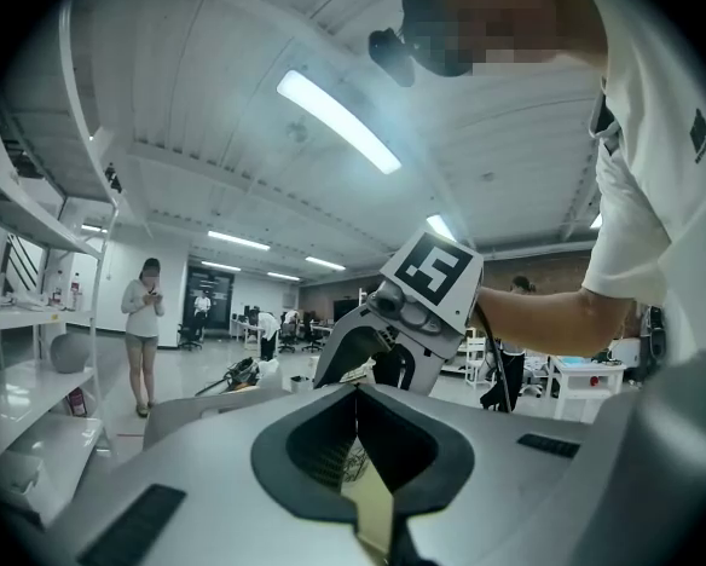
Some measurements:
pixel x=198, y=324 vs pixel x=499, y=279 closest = pixel x=499, y=279
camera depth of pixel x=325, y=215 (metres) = 3.2
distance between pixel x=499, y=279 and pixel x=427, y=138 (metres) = 3.4
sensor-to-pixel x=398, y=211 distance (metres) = 3.0
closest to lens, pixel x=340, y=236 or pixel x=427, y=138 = pixel x=427, y=138
